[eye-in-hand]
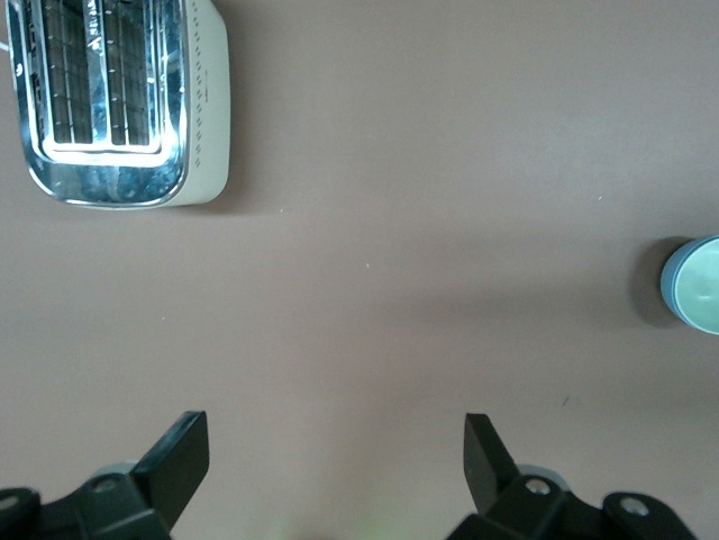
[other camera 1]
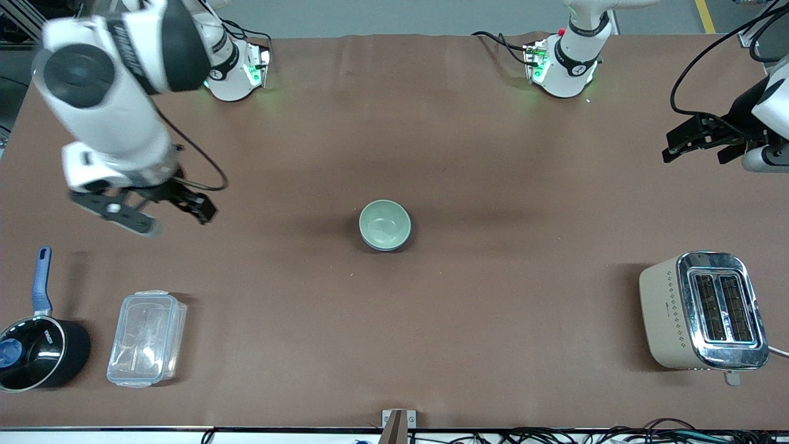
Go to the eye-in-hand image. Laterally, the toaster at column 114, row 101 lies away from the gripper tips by 0.227 metres left.
